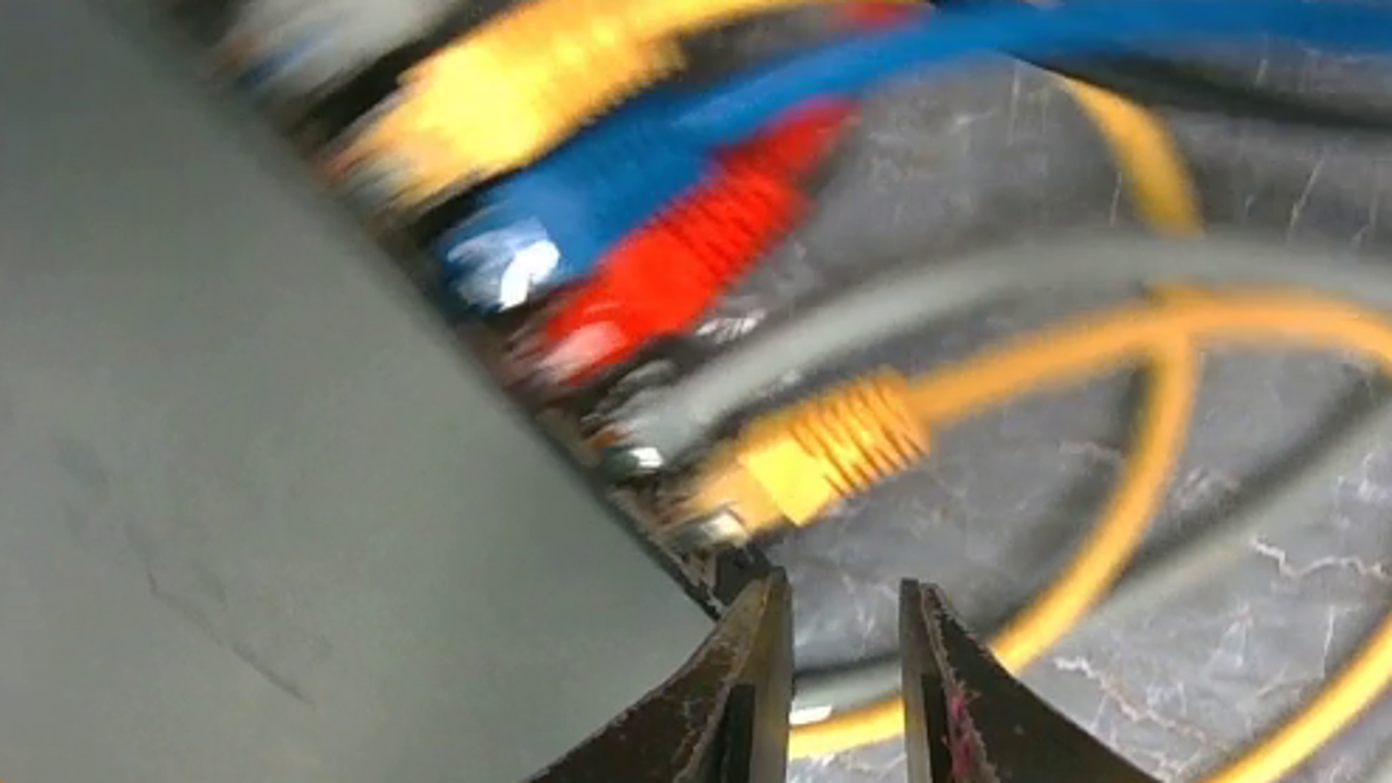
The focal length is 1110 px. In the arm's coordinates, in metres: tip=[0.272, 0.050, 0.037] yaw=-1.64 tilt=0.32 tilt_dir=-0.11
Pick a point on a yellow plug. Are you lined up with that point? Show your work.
Yellow plug: at (810, 454)
Spot straight below the gripper: (840, 493)
Gap right in the picture ≈ -0.004 m
Gap up in the picture ≈ 0.016 m
Picture right, in the arm's axes = (cos(yaw), sin(yaw)) = (cos(-1.64), sin(-1.64)) = (-0.069, -0.998)
Picture up, in the arm's axes = (-sin(yaw), cos(yaw)) = (0.998, -0.069)
Move = gap right * picture right + gap up * picture up = -0.004 * (-0.069, -0.998) + 0.016 * (0.998, -0.069) = (0.016, 0.003) m
Target = tip + move = (0.272, 0.050) + (0.016, 0.003) = (0.288, 0.053) m
Distance to move = sqrt(0.016^2 + 0.003^2) = 0.016 m
Lined up (within 0.02 m)? 0.016 < 0.02, so yes
